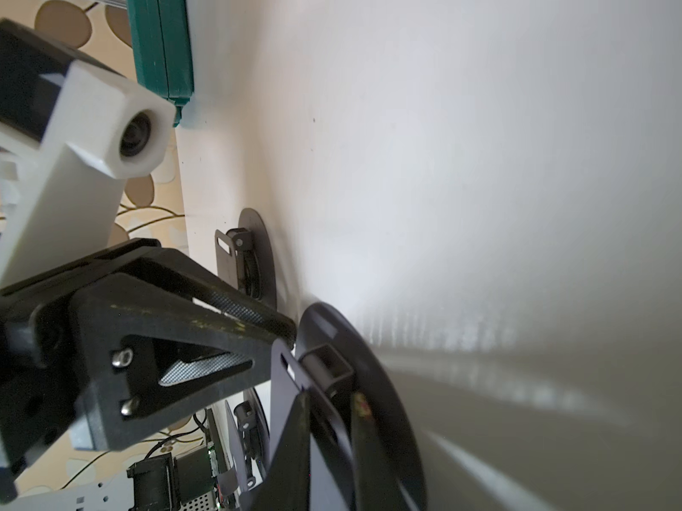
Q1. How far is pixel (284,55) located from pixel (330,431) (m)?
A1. roughly 0.125 meters

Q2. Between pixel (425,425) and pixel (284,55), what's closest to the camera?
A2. pixel (425,425)

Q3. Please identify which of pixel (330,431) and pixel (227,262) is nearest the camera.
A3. pixel (330,431)

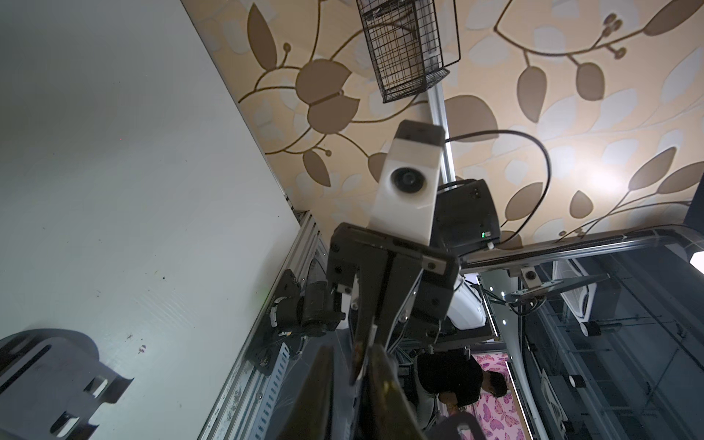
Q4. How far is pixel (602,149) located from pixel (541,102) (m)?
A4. roughly 0.185 meters

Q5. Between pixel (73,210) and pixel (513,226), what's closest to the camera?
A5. pixel (73,210)

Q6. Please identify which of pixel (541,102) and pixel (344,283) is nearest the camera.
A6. pixel (344,283)

